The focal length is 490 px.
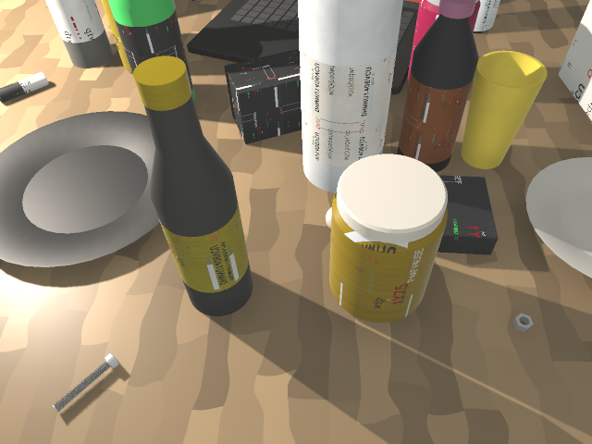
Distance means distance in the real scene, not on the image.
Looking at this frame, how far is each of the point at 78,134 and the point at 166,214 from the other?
1.073 feet

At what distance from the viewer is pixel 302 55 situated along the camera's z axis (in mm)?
434

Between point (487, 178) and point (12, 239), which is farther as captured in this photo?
point (487, 178)

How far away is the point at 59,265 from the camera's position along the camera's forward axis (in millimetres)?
458

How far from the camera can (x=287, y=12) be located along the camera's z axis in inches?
30.07

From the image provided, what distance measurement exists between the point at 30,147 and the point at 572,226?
0.603 m

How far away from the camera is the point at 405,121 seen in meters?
0.515

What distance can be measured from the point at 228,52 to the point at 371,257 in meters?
0.462

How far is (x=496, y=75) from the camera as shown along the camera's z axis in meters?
0.509

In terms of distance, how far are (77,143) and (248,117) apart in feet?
0.698

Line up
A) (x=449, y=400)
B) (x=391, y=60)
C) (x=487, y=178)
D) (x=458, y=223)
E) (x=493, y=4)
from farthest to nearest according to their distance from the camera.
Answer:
(x=493, y=4) → (x=487, y=178) → (x=458, y=223) → (x=391, y=60) → (x=449, y=400)

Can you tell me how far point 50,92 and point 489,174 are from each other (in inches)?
22.90

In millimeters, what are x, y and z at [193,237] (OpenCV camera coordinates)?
(-73, 11, 348)

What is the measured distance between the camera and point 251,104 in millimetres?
545

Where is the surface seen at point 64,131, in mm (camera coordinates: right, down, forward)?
(-282, -110, 592)

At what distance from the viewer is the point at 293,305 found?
17.33 inches

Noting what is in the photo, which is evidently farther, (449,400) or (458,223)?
(458,223)

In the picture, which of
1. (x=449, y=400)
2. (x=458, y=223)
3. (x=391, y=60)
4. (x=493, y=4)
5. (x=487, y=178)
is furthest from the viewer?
(x=493, y=4)

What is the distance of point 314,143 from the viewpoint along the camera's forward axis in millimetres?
491

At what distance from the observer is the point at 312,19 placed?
0.393m

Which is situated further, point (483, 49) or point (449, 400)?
point (483, 49)

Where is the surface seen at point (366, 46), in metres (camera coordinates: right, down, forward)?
(0.058, -0.143, 0.396)

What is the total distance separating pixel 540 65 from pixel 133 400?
1.577ft
